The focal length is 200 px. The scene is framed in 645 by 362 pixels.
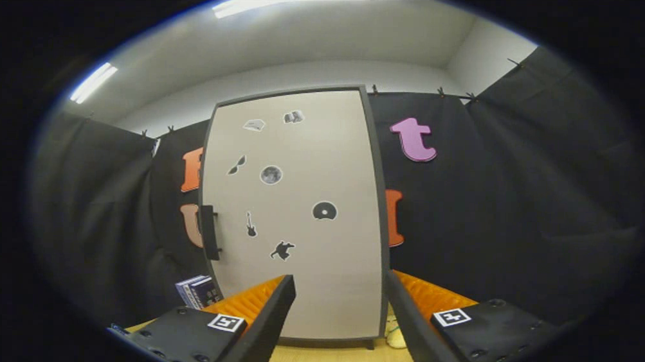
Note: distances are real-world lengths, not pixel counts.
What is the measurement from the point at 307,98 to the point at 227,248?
15.55 inches

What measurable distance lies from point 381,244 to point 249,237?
27.5 cm

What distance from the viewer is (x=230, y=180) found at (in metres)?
0.41

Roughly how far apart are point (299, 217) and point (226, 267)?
8.64 inches

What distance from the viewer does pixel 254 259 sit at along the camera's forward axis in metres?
0.38

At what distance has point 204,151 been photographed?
0.43 meters

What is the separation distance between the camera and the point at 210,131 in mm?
439

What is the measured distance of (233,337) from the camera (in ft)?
0.19

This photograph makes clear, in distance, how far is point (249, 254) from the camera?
37.9cm

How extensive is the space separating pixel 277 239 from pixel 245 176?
153 millimetres

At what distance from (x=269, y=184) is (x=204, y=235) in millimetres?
195

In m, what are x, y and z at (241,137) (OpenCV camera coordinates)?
(-0.191, -0.106, 0.427)

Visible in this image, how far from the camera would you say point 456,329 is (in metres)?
0.05

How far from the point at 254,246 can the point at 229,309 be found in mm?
314

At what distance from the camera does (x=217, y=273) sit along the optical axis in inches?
14.90

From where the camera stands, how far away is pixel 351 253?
365 millimetres

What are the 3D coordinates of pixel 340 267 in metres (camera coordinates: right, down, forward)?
(0.036, 0.172, 0.364)

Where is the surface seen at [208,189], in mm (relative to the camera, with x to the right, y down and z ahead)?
(-273, 14, 408)
